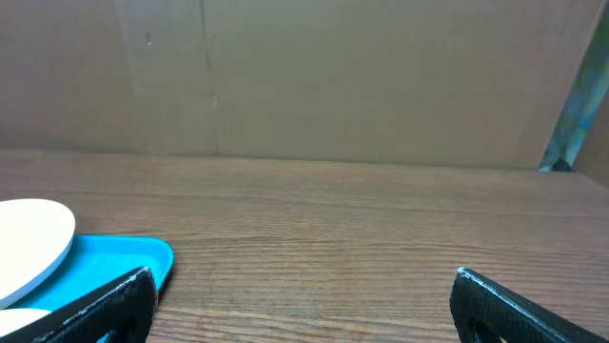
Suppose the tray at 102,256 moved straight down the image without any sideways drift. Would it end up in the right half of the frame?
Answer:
no
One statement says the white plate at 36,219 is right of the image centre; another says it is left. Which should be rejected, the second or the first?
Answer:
the first
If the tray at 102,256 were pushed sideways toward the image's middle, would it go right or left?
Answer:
right
